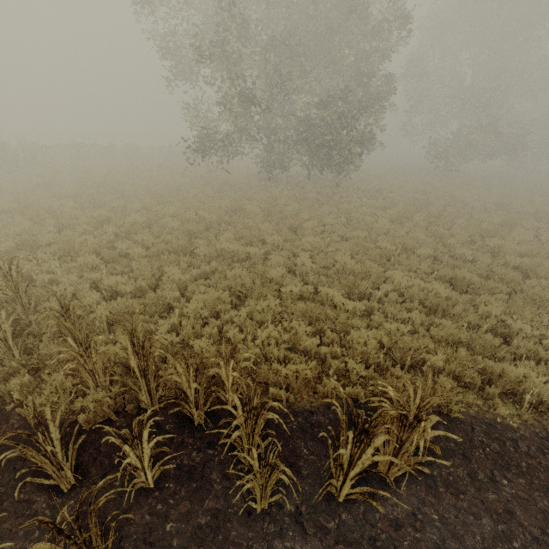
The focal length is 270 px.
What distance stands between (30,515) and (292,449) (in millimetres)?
3227

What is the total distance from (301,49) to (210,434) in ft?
63.2

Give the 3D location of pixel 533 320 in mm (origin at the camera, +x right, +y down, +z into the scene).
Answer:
(6458, 1142, 6832)

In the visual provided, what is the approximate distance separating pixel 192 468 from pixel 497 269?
34.3ft

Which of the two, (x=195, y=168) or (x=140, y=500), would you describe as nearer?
(x=140, y=500)

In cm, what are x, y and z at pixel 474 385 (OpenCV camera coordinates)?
(370, 205, 507)

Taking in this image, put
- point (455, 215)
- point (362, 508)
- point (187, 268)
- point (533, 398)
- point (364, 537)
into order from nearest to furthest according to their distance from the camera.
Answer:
point (364, 537)
point (362, 508)
point (533, 398)
point (187, 268)
point (455, 215)

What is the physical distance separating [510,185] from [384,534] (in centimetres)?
3287

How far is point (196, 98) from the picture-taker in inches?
795

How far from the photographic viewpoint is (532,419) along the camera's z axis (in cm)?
464

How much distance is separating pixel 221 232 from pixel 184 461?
27.8 ft

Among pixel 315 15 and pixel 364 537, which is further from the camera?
pixel 315 15

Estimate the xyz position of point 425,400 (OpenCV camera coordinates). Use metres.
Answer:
(1.67, 1.39, 3.04)

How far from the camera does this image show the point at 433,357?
5238mm

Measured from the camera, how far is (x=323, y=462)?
388 cm

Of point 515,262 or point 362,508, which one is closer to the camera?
point 362,508

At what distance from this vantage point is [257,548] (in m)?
3.07

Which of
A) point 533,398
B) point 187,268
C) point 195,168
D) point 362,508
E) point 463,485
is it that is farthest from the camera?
point 195,168

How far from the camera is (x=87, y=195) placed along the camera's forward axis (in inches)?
537

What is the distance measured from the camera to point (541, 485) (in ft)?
12.4

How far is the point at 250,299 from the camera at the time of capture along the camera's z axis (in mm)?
6684

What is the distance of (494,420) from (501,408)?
0.25m
